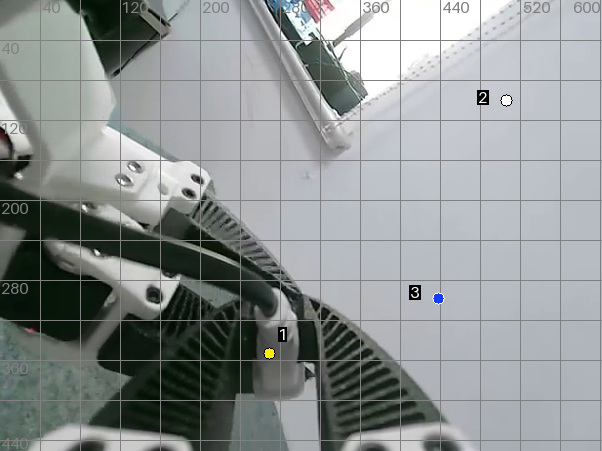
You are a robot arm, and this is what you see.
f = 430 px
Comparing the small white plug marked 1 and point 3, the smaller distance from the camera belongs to the small white plug marked 1.
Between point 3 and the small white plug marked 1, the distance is 44.7 cm.
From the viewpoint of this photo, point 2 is 56.4 cm away.
